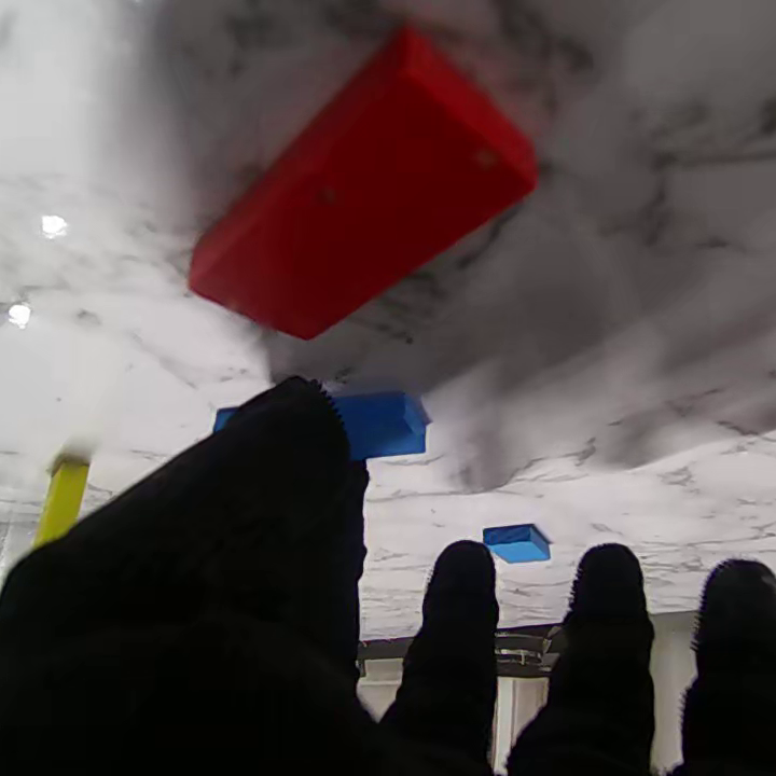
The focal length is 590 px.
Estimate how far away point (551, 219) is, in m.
0.077
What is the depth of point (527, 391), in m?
0.124
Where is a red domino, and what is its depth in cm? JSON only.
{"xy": [360, 183], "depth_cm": 6.2}
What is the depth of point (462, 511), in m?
0.211
